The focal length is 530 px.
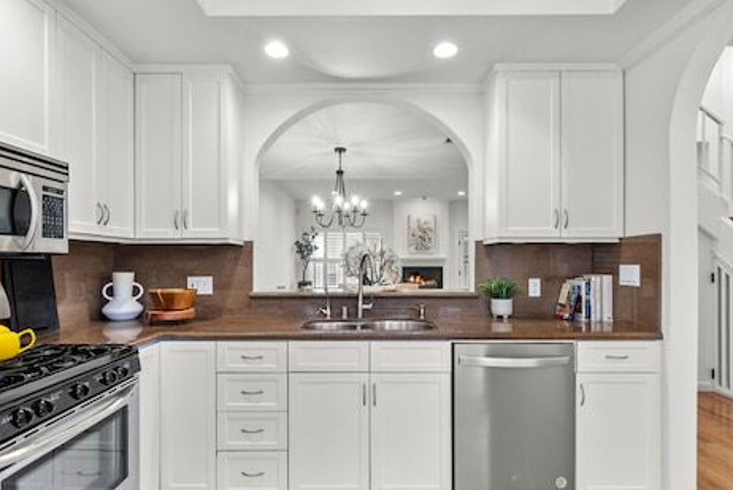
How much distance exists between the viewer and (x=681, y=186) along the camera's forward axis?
257 centimetres

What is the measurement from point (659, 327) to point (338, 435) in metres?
1.69

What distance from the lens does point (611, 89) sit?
3.06 meters

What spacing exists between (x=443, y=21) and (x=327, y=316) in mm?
1778

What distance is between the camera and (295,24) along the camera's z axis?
260cm

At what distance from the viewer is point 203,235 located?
10.1 ft

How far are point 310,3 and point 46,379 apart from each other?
189cm

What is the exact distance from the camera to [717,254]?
195 inches

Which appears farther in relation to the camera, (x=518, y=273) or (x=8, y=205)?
(x=518, y=273)

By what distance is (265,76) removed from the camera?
328 cm

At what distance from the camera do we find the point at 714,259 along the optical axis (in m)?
5.03

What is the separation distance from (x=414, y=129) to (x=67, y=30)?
141 inches

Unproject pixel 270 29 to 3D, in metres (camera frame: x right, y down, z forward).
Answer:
(-0.47, -1.05, 2.65)

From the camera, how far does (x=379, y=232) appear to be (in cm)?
1108

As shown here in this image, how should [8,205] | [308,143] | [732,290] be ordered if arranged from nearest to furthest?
[8,205]
[732,290]
[308,143]

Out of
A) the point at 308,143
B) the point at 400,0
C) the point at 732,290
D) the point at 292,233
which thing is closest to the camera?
the point at 400,0

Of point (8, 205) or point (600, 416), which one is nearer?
point (8, 205)

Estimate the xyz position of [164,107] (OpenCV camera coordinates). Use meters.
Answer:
(-1.15, -0.78, 3.08)

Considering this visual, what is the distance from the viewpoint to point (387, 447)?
263 cm

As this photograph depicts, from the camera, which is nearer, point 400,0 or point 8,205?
point 8,205

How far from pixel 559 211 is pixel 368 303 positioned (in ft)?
4.12

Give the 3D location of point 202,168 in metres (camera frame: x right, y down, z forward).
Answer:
(-0.94, -0.43, 3.07)

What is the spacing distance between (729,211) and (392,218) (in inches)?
260
